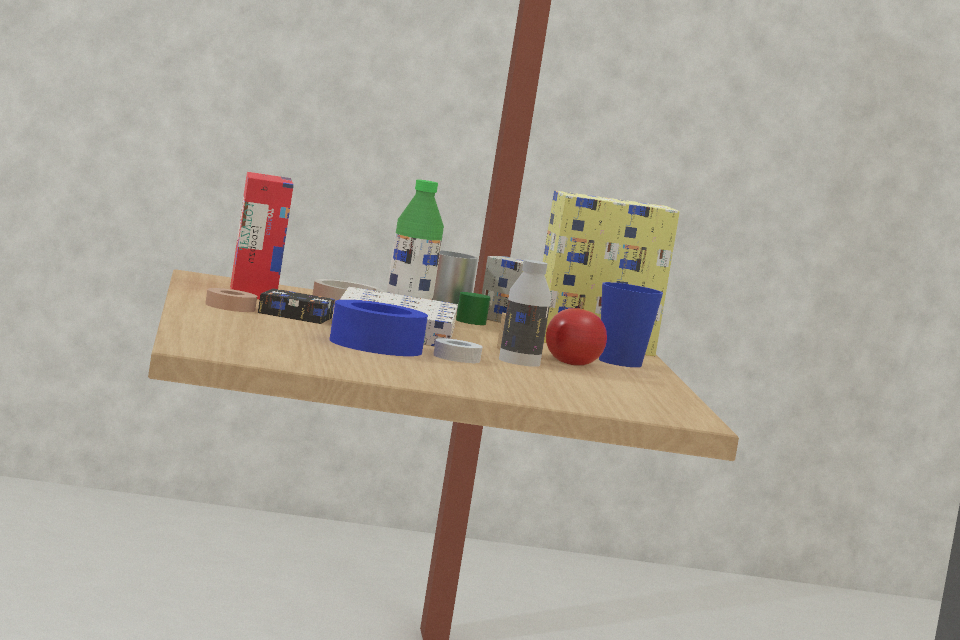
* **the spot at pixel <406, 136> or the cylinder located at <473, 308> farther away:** the spot at pixel <406, 136>
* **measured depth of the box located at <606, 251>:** 3.5 m
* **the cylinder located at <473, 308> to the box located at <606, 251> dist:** 0.2 m
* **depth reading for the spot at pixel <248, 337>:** 3.1 m
